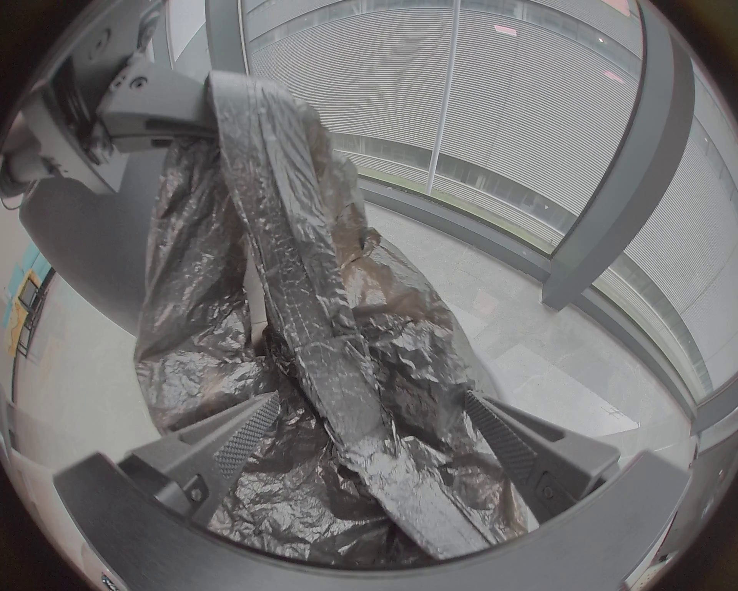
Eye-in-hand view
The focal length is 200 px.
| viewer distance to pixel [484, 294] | 459 mm |
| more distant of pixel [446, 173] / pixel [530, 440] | Pixel [446, 173] |
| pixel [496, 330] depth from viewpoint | 399 mm |
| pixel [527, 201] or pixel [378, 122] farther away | Pixel [378, 122] |
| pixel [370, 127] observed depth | 551 mm |
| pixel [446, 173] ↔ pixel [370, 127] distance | 302 mm |
